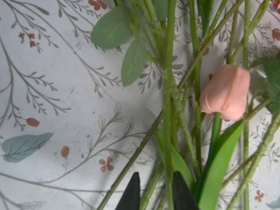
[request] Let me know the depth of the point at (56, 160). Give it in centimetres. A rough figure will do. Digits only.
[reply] 12
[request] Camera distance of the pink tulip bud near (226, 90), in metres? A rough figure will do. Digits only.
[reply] 0.10
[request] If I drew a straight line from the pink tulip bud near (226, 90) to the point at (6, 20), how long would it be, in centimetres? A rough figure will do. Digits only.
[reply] 17
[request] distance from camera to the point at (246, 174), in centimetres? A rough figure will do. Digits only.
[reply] 13
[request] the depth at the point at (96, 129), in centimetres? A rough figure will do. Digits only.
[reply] 13
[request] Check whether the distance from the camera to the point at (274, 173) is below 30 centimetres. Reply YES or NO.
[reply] YES.
